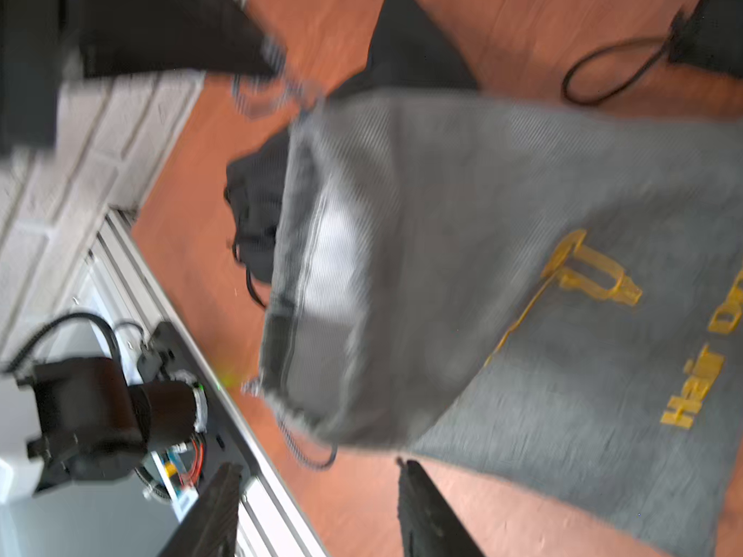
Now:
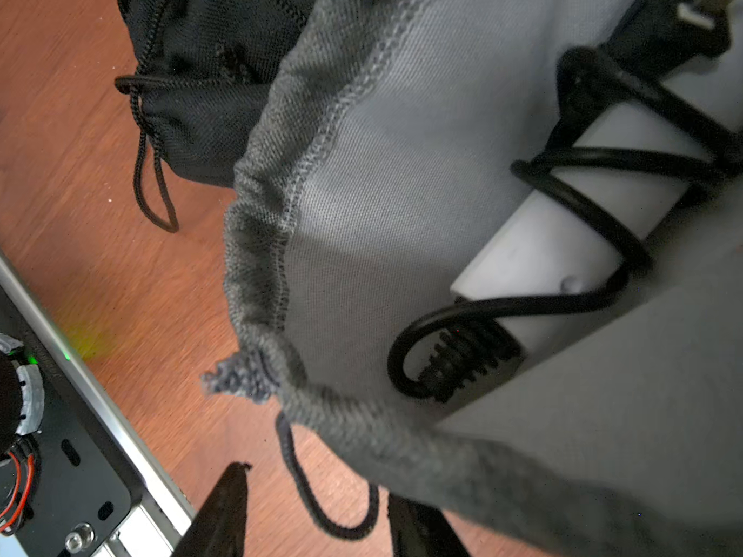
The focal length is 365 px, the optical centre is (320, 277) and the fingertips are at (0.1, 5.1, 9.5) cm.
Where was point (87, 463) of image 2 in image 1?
[229, 449]
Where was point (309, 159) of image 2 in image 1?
[301, 282]
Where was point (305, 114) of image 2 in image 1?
[290, 267]
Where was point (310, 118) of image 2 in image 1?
[293, 267]
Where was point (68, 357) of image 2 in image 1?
[218, 386]
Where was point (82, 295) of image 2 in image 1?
[224, 348]
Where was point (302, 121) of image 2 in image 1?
[289, 270]
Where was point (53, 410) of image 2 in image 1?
[211, 418]
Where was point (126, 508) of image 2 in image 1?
[248, 477]
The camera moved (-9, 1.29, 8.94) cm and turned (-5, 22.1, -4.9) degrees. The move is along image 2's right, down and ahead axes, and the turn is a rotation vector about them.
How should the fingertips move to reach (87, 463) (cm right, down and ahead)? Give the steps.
Same point in image 1: (229, 449)
Lens distortion: small
Without the rotation = (229, 449) rotated by (5, -22.1, 4.9) degrees = (45, 425)
Shift in x = 45 - 87 = -42 px
Pixels from centre = 45 - 320 = -275 px
Depth = (focal length * move right - pixels from centre * move ahead) / shift = (365 * (-9) - (-275) * 8.94) / (-42) = (-3285 - (-2458.5)) / (-42) = -826.5 / (-42) = 19.7 cm
Right of the camera ~ -12.5 cm
Down from the camera ~ 9.4 cm
Offset = (right, down, depth) - fingertips = (-12.5, 9.4, 19.7) - (0.1, 5.1, 9.5) = (-12.6, 4.3, 10.2) cm
Would the fingertips close on that exact spot? no
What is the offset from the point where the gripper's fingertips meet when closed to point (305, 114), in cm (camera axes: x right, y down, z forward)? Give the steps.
Same point in image 1: (290, 267)
Lens distortion: small
Without the rotation = (290, 267) rotated by (5, -22.1, 4.9) degrees = (138, 222)
Shift in x = 138 - 305 = -167 px
Pixels from centre = 138 - 320 = -182 px
Depth = (focal length * move right - pixels from centre * move ahead) / shift = (365 * (-9) - (-182) * 8.94) / (-167) = (-3285 - (-1627.08)) / (-167) = -1657.92 / (-167) = 9.9 cm
Right of the camera ~ -0.4 cm
Down from the camera ~ -4.1 cm
Offset = (right, down, depth) - fingertips = (-0.4, -4.1, 9.9) - (0.1, 5.1, 9.5) = (-0.5, -9.2, 0.4) cm
Would the fingertips close on that exact spot? no
